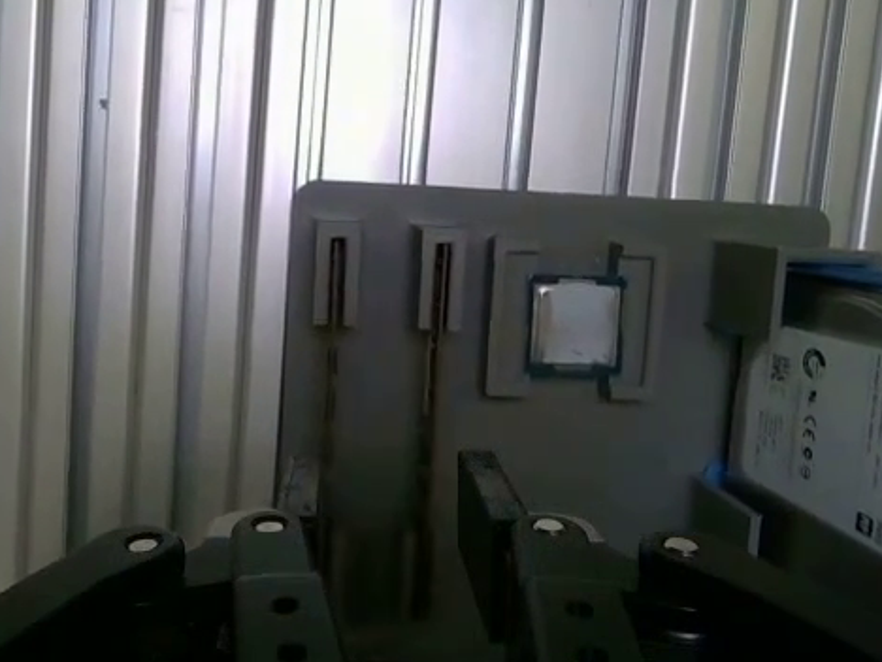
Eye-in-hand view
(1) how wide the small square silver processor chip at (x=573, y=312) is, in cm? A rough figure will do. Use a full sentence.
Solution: To grasp the small square silver processor chip at (x=573, y=312), the gripper must open about 3 centimetres.
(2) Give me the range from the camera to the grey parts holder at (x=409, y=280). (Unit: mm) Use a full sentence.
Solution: From the viewpoint of this photo, the grey parts holder at (x=409, y=280) is 273 millimetres away.
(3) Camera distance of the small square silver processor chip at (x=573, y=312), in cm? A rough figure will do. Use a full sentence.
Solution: The distance between the lens and the small square silver processor chip at (x=573, y=312) is 27 centimetres.
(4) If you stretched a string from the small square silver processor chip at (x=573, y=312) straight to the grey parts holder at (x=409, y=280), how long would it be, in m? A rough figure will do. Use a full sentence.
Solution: The grey parts holder at (x=409, y=280) lies at a distance from the small square silver processor chip at (x=573, y=312) of about 0.06 metres.
